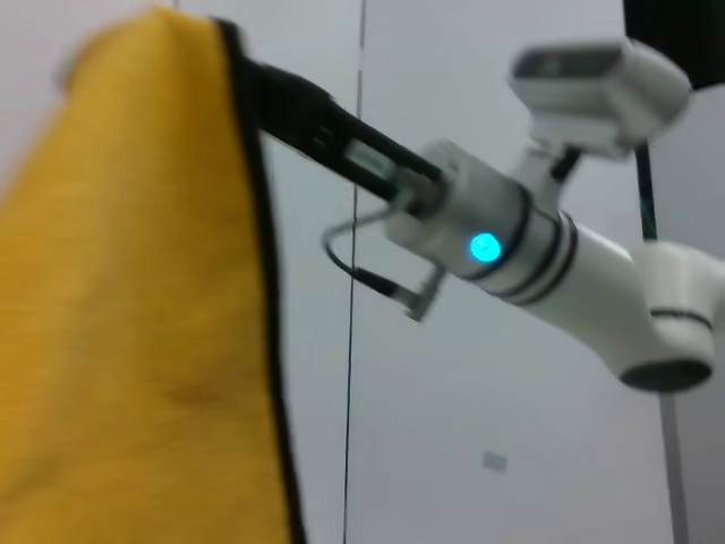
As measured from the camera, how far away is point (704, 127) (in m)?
1.47

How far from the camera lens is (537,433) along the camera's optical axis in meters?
0.79

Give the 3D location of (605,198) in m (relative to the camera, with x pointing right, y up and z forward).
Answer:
(0.303, 0.092, 0.840)

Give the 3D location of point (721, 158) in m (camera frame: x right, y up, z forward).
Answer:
(0.750, 0.240, 1.428)

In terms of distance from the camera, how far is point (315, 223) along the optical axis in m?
0.82

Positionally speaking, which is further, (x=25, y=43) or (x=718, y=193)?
(x=718, y=193)

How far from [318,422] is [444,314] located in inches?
7.97

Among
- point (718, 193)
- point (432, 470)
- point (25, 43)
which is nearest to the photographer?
point (25, 43)

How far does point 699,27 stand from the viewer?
2.53 metres

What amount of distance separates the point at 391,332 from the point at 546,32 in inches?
17.58

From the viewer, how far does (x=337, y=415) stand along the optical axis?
2.684 ft

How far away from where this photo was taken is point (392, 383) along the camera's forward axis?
2.756ft

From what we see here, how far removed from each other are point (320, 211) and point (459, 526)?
39.7cm

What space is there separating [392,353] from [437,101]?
34.3 centimetres

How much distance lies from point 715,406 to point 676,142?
1.858 ft

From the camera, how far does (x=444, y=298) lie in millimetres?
854

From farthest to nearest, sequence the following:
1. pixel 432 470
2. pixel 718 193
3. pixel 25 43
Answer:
1. pixel 718 193
2. pixel 432 470
3. pixel 25 43

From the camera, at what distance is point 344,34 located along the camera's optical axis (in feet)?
3.00

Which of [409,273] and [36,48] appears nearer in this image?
[36,48]

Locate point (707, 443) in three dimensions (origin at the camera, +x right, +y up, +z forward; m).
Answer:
(0.631, -0.302, 1.249)

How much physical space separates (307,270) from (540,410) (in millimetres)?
312

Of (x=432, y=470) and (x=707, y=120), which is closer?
(x=432, y=470)

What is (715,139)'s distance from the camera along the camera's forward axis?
144.9 cm
